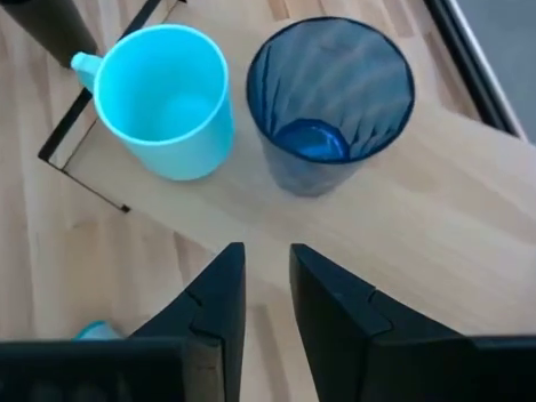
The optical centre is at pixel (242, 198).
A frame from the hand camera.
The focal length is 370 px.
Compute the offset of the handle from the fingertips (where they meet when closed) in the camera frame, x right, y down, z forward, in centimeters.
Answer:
(-11.7, -11.0, 14.6)
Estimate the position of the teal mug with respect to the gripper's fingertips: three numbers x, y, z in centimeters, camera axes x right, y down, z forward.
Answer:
(-7.4, -10.5, 17.5)
